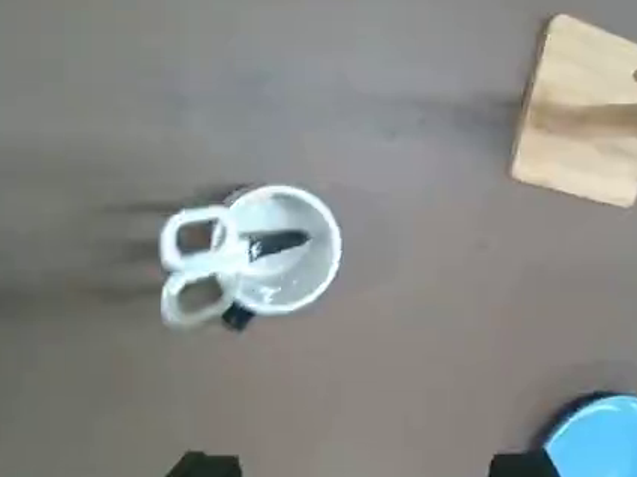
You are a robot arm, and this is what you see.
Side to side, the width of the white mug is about 93 mm.
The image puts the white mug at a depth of 486 mm.
